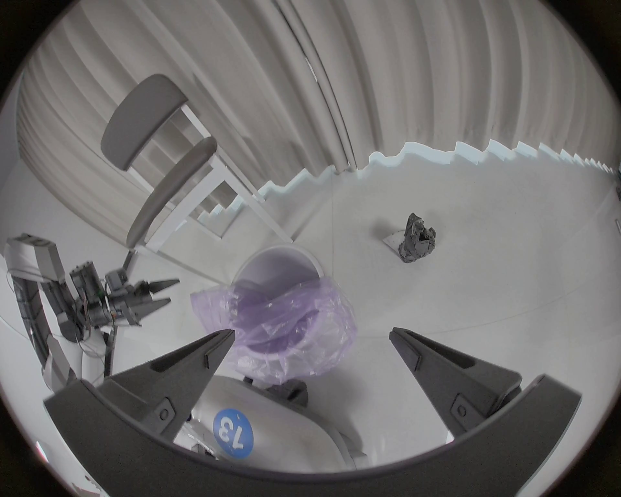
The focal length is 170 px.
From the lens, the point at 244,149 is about 725 mm away.
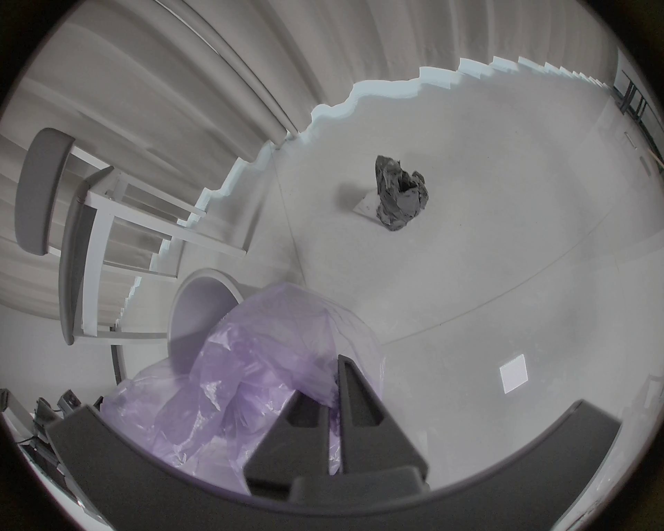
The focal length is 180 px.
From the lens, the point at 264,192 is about 536 mm away.
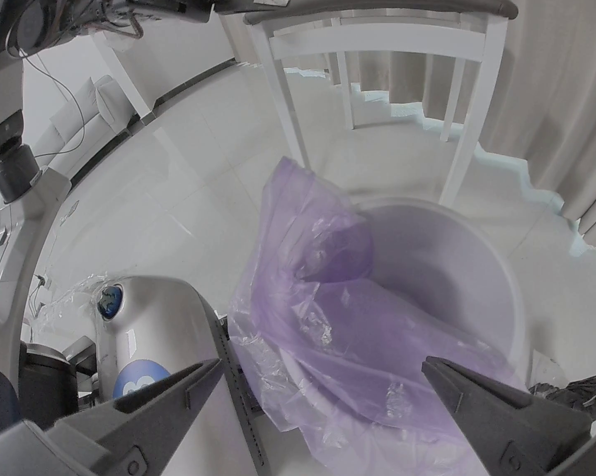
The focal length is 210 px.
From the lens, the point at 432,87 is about 552 mm away.
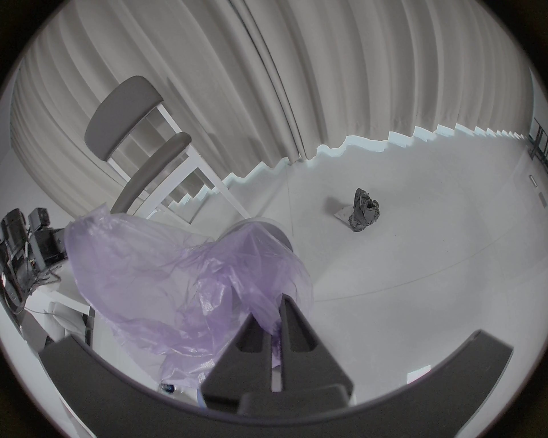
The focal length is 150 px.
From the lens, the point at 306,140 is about 648 mm away.
